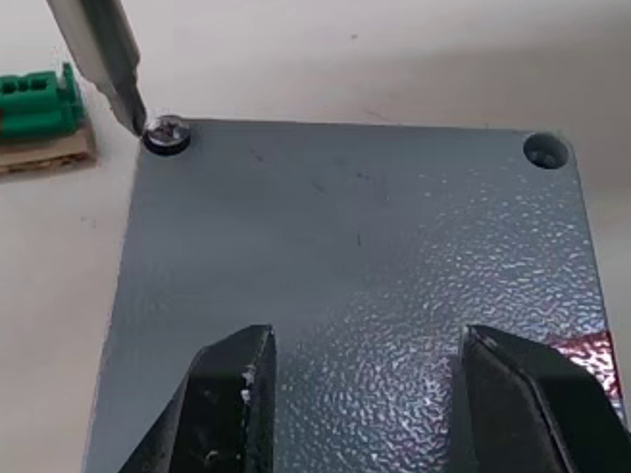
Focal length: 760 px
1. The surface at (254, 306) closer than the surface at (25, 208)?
Yes.
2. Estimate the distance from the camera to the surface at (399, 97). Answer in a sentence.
I'd say 21.1 centimetres.
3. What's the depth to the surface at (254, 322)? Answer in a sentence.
I'd say 10.5 centimetres.
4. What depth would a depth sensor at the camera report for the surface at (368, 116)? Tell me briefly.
Looks like 20.7 centimetres.
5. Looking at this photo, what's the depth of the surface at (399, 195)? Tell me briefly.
Looks like 11.8 centimetres.
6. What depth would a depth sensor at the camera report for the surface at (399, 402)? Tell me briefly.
Estimated at 10.0 centimetres.
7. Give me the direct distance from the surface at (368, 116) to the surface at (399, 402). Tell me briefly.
Approximately 11.9 centimetres.
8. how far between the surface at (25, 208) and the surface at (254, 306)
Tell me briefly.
Around 10.3 centimetres.
